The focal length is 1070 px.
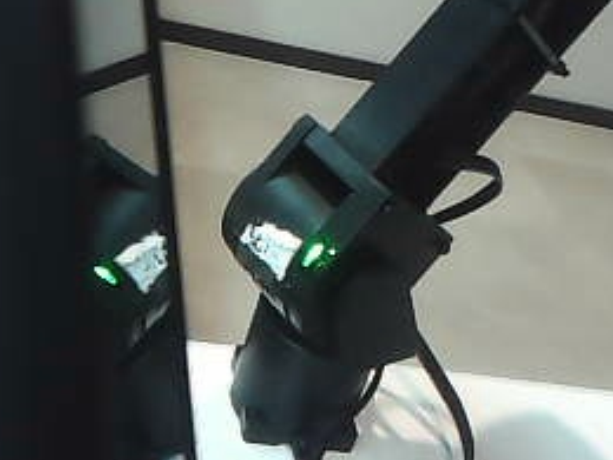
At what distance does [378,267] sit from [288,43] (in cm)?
203.1

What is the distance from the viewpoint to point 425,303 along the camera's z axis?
6.057 feet

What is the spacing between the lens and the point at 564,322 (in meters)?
1.944

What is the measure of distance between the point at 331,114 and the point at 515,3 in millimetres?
1956

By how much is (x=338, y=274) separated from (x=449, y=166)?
0.065 m

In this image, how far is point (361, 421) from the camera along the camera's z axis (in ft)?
1.769

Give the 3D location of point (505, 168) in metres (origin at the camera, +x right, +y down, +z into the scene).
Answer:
(0.431, -0.135, 2.348)

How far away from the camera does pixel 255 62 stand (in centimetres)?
246.6

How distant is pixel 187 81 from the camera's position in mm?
2290

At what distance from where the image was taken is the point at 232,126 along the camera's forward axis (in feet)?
7.204

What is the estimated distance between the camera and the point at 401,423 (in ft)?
1.799

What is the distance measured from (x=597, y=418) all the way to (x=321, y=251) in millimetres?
245

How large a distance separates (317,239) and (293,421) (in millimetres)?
94

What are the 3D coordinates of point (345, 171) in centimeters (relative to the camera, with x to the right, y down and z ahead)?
(1.6, -2.4, 43.9)

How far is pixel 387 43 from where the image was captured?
2459 millimetres

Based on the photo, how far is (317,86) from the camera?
8.057 feet

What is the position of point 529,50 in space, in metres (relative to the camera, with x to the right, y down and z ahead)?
(0.089, -0.072, 0.428)

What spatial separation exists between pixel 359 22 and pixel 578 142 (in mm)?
610
